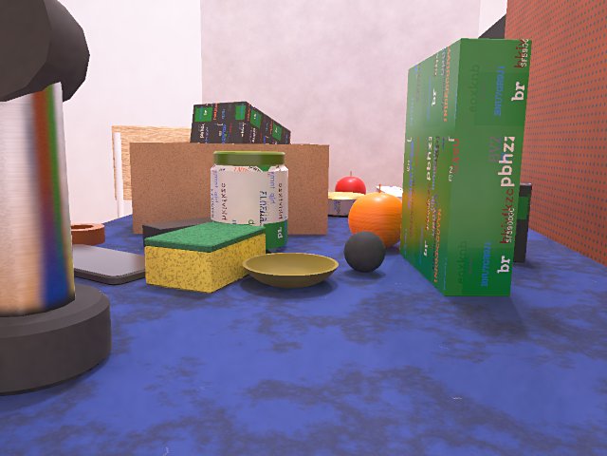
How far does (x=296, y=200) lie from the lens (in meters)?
0.67

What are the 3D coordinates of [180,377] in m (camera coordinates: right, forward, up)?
(-0.065, 0.263, -0.079)

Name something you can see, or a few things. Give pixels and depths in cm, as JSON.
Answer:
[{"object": "bowl", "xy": [290, 267], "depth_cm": 47.4}]

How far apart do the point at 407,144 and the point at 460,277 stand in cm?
18.2

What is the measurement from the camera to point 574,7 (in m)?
0.68

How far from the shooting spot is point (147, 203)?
0.66 m

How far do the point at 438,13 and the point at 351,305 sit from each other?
992mm

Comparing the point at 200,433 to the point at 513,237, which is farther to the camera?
the point at 513,237

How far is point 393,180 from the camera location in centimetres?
123.3

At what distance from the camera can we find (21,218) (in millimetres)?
245

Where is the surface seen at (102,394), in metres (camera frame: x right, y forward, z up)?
(-0.098, 0.245, -0.082)

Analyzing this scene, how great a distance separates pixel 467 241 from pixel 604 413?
185 mm

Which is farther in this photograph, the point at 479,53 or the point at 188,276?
the point at 188,276

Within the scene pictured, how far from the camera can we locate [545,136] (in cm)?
76.6

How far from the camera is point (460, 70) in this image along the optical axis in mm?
379

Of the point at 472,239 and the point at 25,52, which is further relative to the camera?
the point at 472,239

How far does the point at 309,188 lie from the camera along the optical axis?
2.196 feet

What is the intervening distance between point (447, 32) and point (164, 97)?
242.3 cm
